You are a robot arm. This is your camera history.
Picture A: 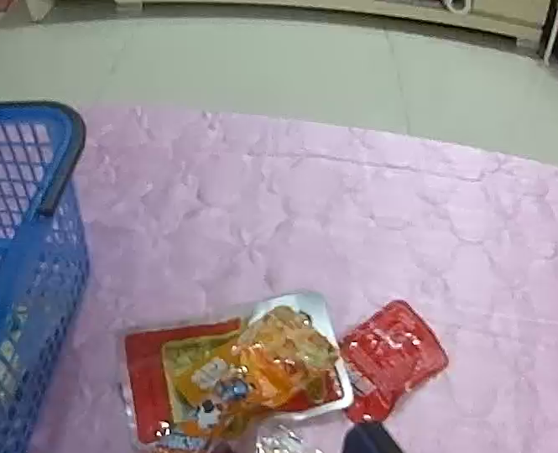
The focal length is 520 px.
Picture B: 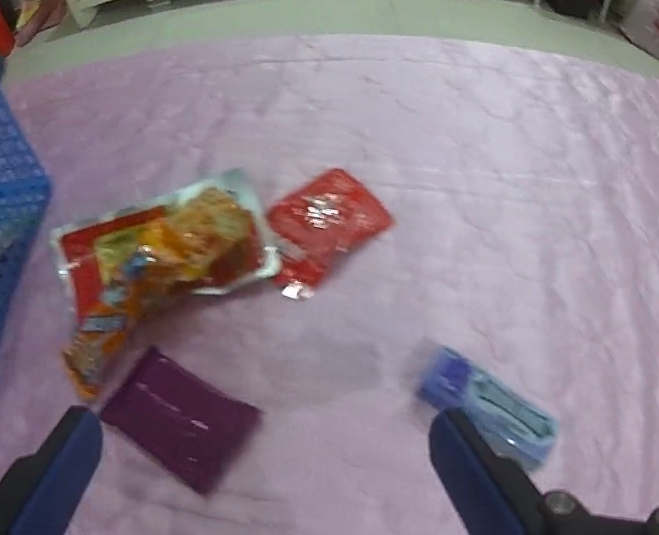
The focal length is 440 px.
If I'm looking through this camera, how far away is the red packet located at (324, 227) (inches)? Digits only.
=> 10.6
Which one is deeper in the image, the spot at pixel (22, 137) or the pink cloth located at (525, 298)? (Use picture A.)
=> pink cloth located at (525, 298)
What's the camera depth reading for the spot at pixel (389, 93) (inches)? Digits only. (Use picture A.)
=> 51.0
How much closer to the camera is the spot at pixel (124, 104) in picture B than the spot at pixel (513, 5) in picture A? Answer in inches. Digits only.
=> 42.2
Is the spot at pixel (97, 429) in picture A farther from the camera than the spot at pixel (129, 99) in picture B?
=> nope
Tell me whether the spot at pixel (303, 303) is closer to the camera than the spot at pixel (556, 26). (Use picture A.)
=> yep
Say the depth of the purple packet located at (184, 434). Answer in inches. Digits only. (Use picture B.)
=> 8.1
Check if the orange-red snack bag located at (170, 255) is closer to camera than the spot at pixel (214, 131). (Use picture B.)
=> yep
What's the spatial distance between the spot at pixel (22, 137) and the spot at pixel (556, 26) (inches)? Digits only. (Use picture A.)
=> 65.7
